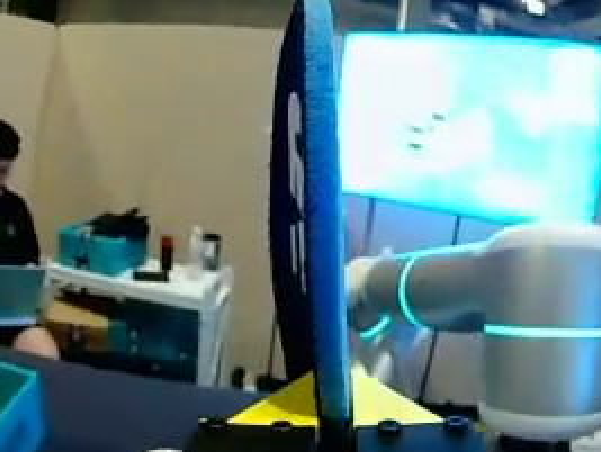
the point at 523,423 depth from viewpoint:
13.0 inches
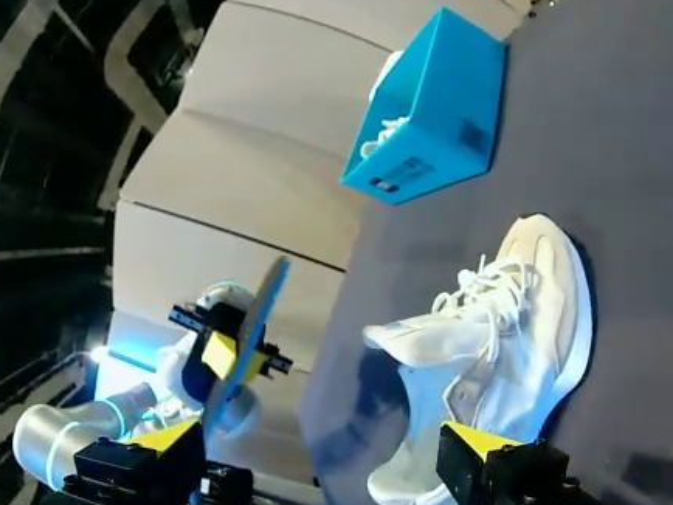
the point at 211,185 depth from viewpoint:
65.8 inches
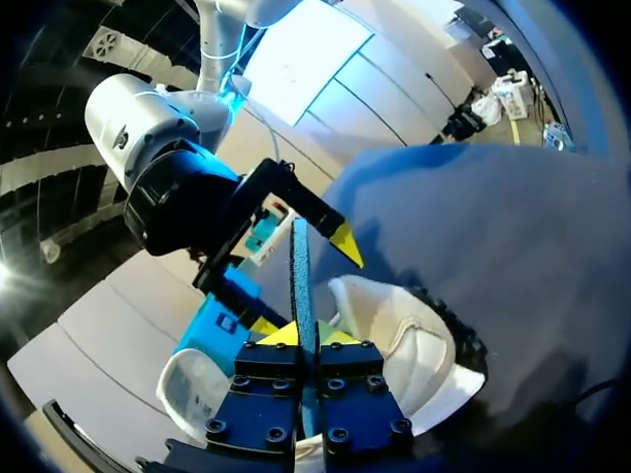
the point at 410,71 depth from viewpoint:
62.6 inches
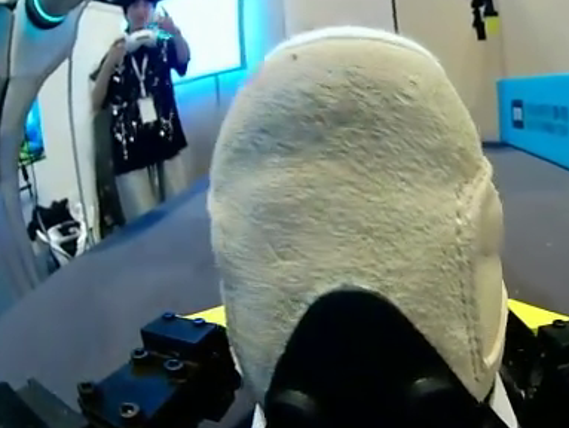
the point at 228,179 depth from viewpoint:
3.0 inches
